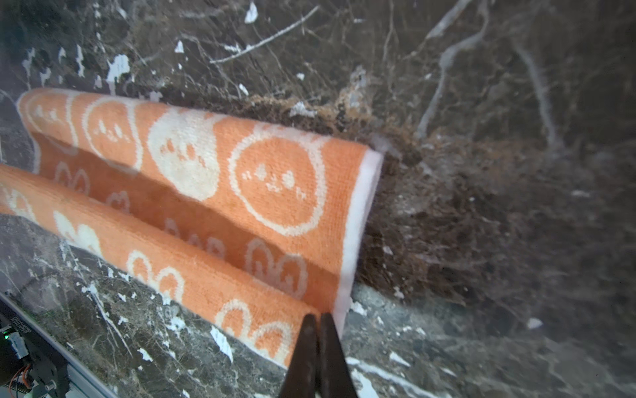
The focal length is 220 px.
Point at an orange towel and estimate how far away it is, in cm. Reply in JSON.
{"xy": [261, 192], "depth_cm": 10.1}
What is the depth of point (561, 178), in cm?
7.9
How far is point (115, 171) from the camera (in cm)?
14.0
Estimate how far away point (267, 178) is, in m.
0.10
